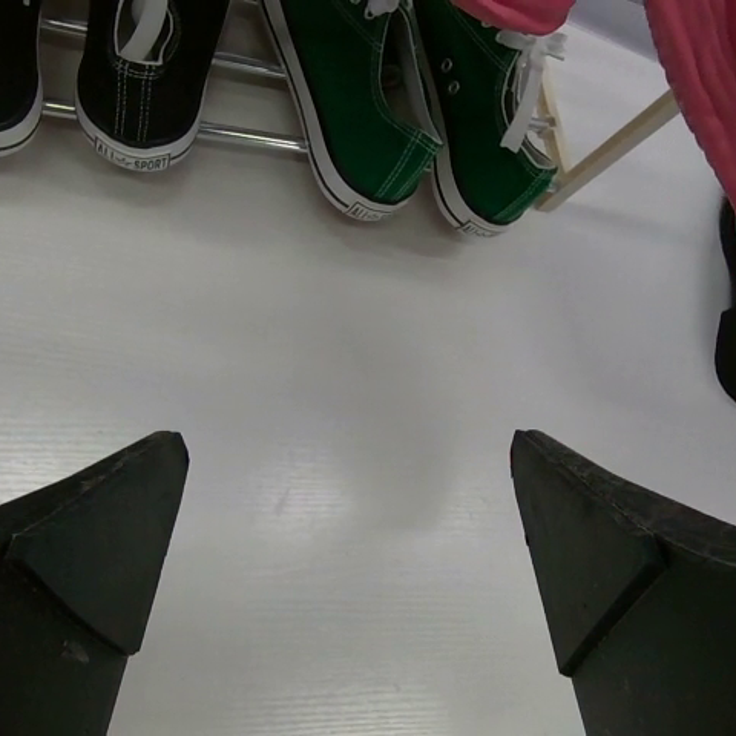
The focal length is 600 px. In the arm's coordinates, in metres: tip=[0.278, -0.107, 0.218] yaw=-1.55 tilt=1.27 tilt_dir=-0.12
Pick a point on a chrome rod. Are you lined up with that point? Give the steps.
Chrome rod: at (54, 108)
Going straight down, the gripper lands at: (208, 525)
Gap right in the image: about -0.111 m
Gap up in the image: about 0.226 m
Image right, in the arm's axes = (cos(yaw), sin(yaw)) = (cos(-1.55), sin(-1.55)) = (0.021, -1.000)
Image up, in the arm's axes = (-sin(yaw), cos(yaw)) = (1.000, 0.021)
Move = gap right * image right + gap up * image up = -0.111 * (0.021, -1.000) + 0.226 * (1.000, 0.021) = (0.224, 0.116) m
Target = tip + move = (0.278, -0.107) + (0.224, 0.116) = (0.502, 0.009) m
Length of the move = sqrt(0.224^2 + 0.116^2) = 0.252 m
Lined up (within 0.02 m)? 0.252 >= 0.02, so no
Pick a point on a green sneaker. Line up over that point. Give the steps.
Green sneaker: at (371, 157)
Going straight down, the gripper lands at: (208, 525)
Gap right in the image: about 0.063 m
Gap up in the image: about 0.206 m
Image right, in the arm's axes = (cos(yaw), sin(yaw)) = (cos(-1.55), sin(-1.55)) = (0.021, -1.000)
Image up, in the arm's axes = (-sin(yaw), cos(yaw)) = (1.000, 0.021)
Move = gap right * image right + gap up * image up = 0.063 * (0.021, -1.000) + 0.206 * (1.000, 0.021) = (0.207, -0.059) m
Target = tip + move = (0.278, -0.107) + (0.207, -0.059) = (0.485, -0.166) m
Length of the move = sqrt(0.207^2 + (-0.059)^2) = 0.215 m
Lined up to begin with (within 0.02 m)? 0.215 >= 0.02, so no
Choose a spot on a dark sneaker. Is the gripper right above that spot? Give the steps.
Dark sneaker: at (149, 49)
Going straight down, the gripper lands at: (208, 525)
Gap right in the image: about -0.064 m
Gap up in the image: about 0.214 m
Image right, in the arm's axes = (cos(yaw), sin(yaw)) = (cos(-1.55), sin(-1.55)) = (0.021, -1.000)
Image up, in the arm's axes = (-sin(yaw), cos(yaw)) = (1.000, 0.021)
Move = gap right * image right + gap up * image up = -0.064 * (0.021, -1.000) + 0.214 * (1.000, 0.021) = (0.213, 0.068) m
Target = tip + move = (0.278, -0.107) + (0.213, 0.068) = (0.491, -0.039) m
Length of the move = sqrt(0.213^2 + 0.068^2) = 0.224 m
Lined up (within 0.02 m)? 0.224 >= 0.02, so no
